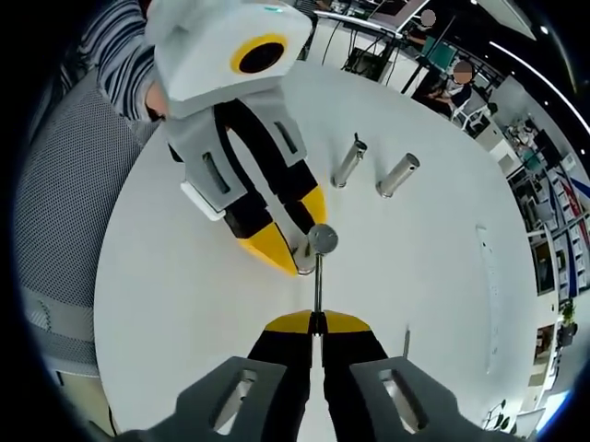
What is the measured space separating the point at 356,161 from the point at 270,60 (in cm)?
13.2

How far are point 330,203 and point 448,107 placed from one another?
242.7cm

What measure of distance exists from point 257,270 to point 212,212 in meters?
0.080

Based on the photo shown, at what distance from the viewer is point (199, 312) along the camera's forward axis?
0.135m

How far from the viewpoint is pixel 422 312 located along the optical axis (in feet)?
0.591

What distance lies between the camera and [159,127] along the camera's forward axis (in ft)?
0.656

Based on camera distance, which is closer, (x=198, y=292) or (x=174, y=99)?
(x=174, y=99)

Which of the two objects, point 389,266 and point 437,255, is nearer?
point 389,266

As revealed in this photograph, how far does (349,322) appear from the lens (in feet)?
0.294

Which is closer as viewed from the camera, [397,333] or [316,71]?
[397,333]

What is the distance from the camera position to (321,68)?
0.379 meters

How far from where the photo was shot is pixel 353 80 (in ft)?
1.263

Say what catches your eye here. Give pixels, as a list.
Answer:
- thin wire cotter pin (318, 277)

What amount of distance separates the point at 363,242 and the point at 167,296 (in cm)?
20.0

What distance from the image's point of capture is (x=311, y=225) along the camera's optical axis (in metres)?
0.142

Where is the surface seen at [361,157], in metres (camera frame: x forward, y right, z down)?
(0.168, 0.051, -0.062)

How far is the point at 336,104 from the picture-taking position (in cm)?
30.4

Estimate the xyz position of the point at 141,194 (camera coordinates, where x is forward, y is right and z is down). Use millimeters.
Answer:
(159, -186, -35)
